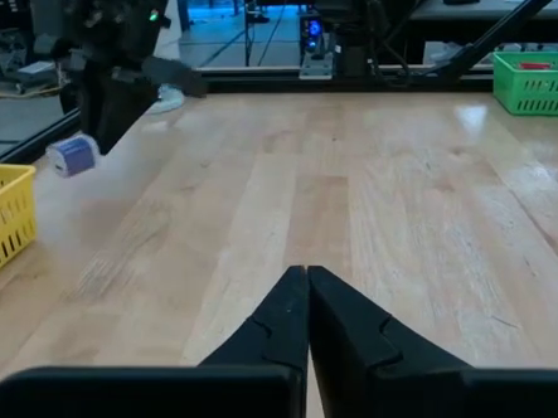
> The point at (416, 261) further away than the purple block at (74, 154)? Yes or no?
no
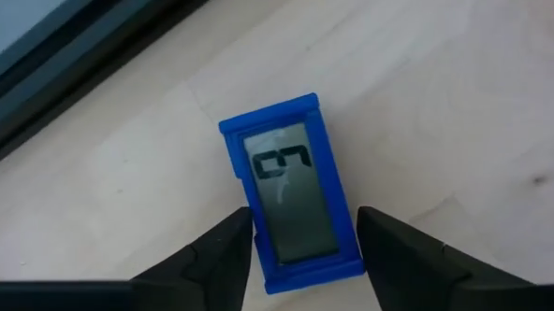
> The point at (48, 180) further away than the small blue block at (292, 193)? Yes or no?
yes
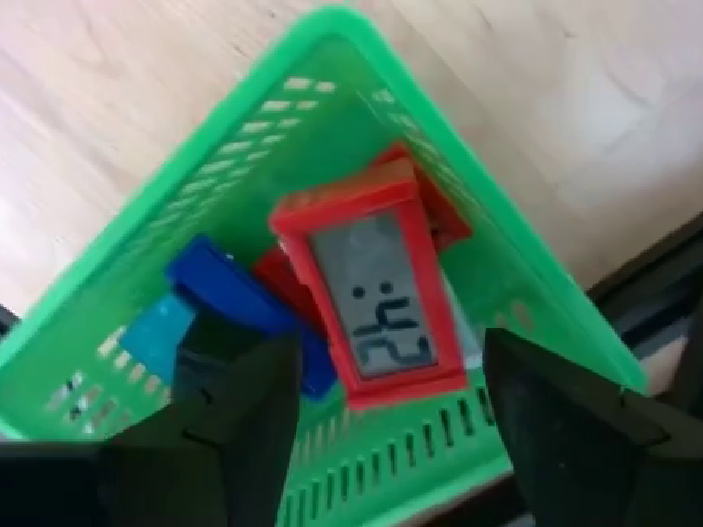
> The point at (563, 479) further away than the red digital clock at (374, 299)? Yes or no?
no
